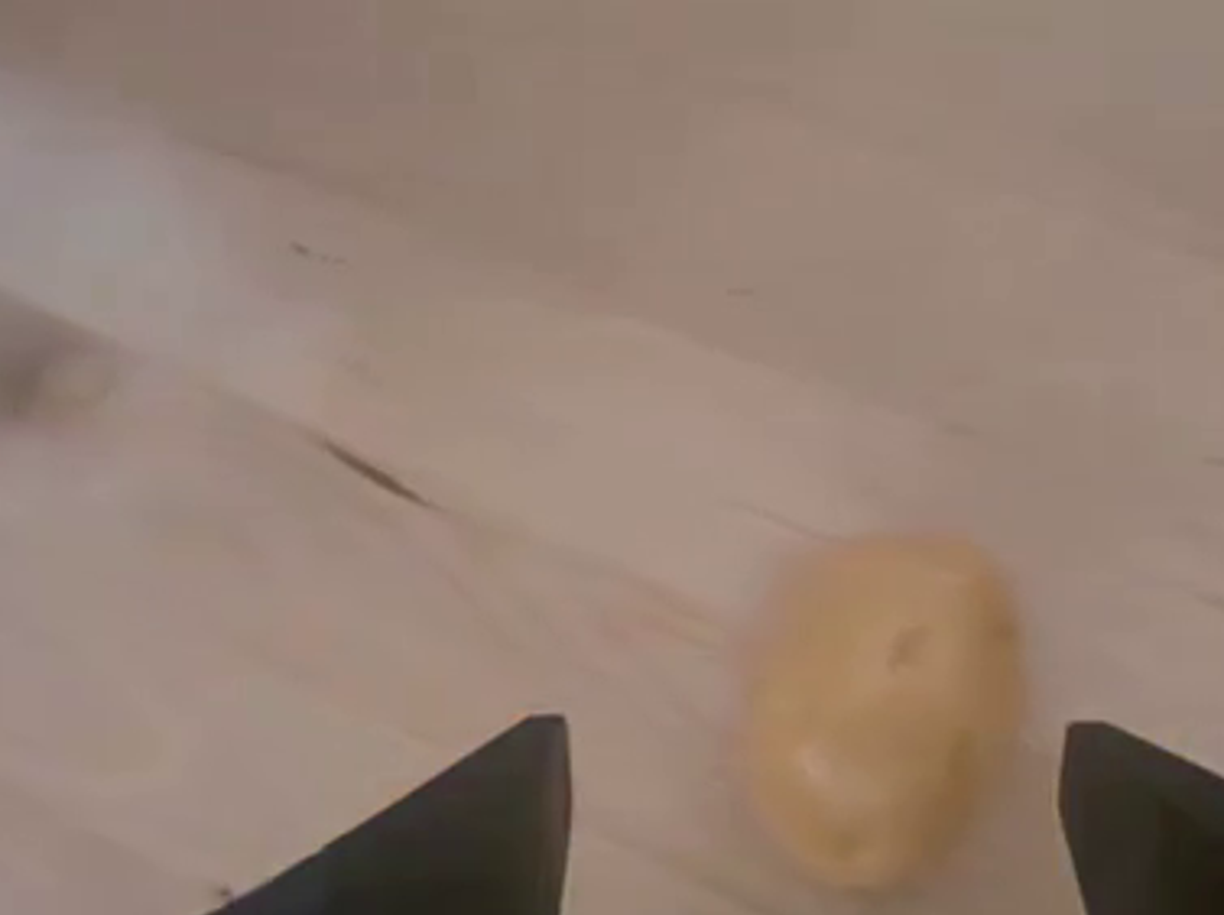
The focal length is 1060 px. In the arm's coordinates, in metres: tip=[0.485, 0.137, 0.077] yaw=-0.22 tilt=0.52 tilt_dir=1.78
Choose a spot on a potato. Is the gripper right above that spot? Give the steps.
Potato: at (878, 712)
Where the gripper would land: (893, 741)
Gap right in the picture ≈ -0.002 m
Gap up in the picture ≈ 0.005 m
Picture right, in the arm's axes = (cos(yaw), sin(yaw)) = (cos(-0.22), sin(-0.22)) = (0.976, -0.218)
Picture up, in the arm's axes = (-sin(yaw), cos(yaw)) = (0.218, 0.976)
Move = gap right * picture right + gap up * picture up = -0.002 * (0.976, -0.218) + 0.005 * (0.218, 0.976) = (-0.001, 0.005) m
New position = tip + move = (0.485, 0.137) + (-0.001, 0.005) = (0.484, 0.142) m
Length of the move = sqrt((-0.001)^2 + 0.005^2) = 0.005 m
Lined up (within 0.02 m)? 0.005 < 0.02, so yes
